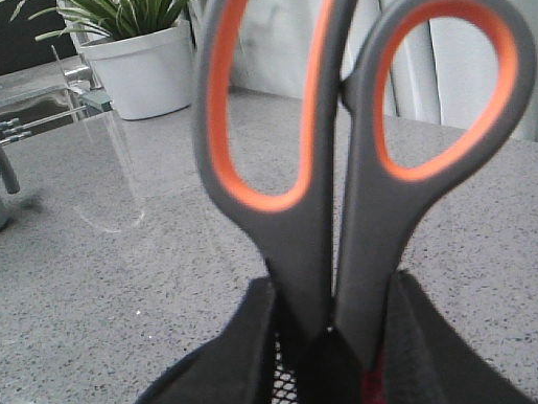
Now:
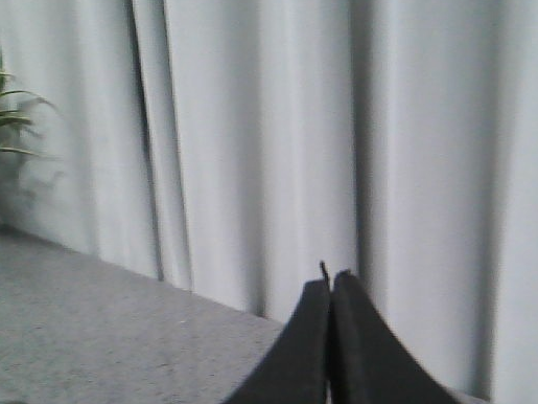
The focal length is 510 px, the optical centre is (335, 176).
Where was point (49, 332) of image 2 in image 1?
[283, 162]
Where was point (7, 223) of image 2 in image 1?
[234, 84]
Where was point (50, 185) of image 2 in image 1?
[268, 26]
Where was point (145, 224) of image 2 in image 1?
hidden
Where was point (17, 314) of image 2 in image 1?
[249, 149]
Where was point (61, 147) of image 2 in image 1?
out of view
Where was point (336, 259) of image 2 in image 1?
out of view
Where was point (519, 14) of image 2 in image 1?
out of view
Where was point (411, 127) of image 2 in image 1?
out of view
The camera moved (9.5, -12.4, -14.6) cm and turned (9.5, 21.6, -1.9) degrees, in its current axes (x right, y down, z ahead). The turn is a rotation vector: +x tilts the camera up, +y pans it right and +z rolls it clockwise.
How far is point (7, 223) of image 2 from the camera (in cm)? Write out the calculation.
Match in image 1: (234, 84)
Lens distortion: small
Without the rotation = (234, 84) rotated by (-9.5, -21.6, 1.9) degrees = (13, 155)
Shift in y = 155 - 223 = -68 px
Pixels from centre = 155 - 176 = -21 px
Depth = (focal length · move down - pixels from centre · move ahead) / shift = (510 · (-12.4) - (-21) · (-14.6)) / (-68) = (-6324 - 306.6) / (-68) = -6630.6 / (-68) = 97.5 cm
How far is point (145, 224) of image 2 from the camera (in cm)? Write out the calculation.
Match in image 1: hidden, so can't triangulate
Estimated depth ≈ 75.2 cm
